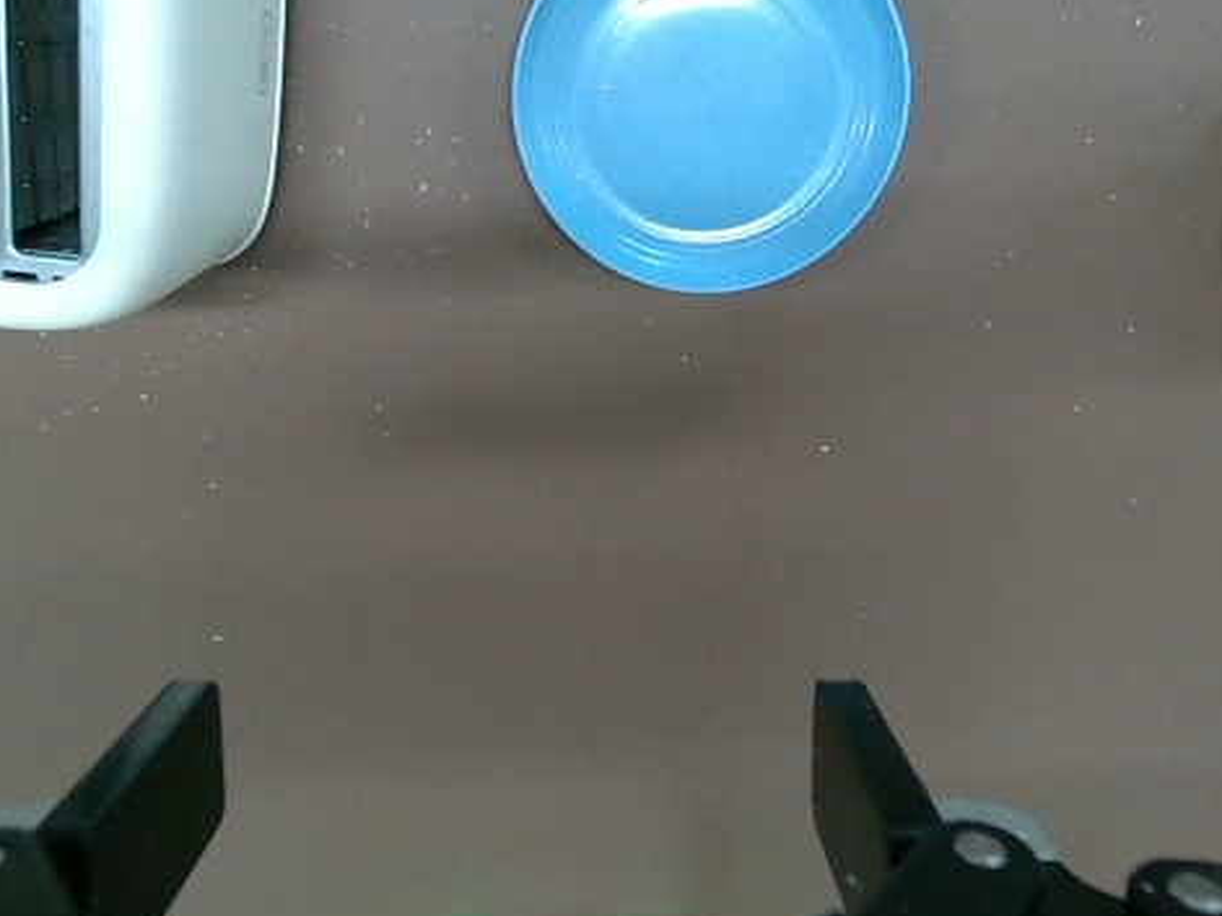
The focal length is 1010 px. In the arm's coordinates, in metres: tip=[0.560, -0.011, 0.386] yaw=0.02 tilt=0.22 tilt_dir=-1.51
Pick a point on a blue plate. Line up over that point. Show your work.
Blue plate: at (712, 76)
Spot straight below the gripper: (557, 226)
Offset right in the picture ≈ 0.080 m
Offset up in the picture ≈ 0.072 m
Picture right, in the arm's axes = (cos(yaw), sin(yaw)) = (cos(0.02), sin(0.02)) = (1.000, 0.020)
Picture up, in the arm's axes = (-sin(yaw), cos(yaw)) = (-0.020, 1.000)
Move = offset right × picture right + offset up × picture up = 0.080 × (1.000, 0.020) + 0.072 × (-0.020, 1.000) = (0.079, 0.074) m
Target = tip + move = (0.560, -0.011) + (0.079, 0.074) = (0.639, 0.063) m
Distance to move = √(0.079² + 0.074²) = 0.108 m
Lined up before moving (within 0.02 m)? 0.108 ≥ 0.02, so no
